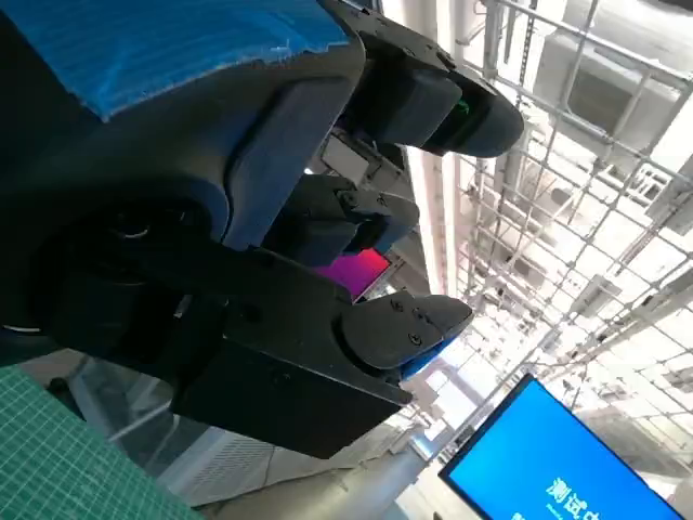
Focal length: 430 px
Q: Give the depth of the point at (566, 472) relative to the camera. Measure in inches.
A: Roughly 39.4 inches.
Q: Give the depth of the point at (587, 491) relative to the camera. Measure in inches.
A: Roughly 38.8 inches.
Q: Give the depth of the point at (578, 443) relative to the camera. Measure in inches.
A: Roughly 40.2 inches.
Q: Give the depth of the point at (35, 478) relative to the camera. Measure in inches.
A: Roughly 11.8 inches.
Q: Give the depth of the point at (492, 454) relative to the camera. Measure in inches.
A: Roughly 40.1 inches.
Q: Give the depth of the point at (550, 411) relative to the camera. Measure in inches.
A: Roughly 41.3 inches.
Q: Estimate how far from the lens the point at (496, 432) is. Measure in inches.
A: It's about 40.7 inches away.
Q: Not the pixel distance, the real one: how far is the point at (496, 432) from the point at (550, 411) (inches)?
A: Best guess: 5.9 inches.
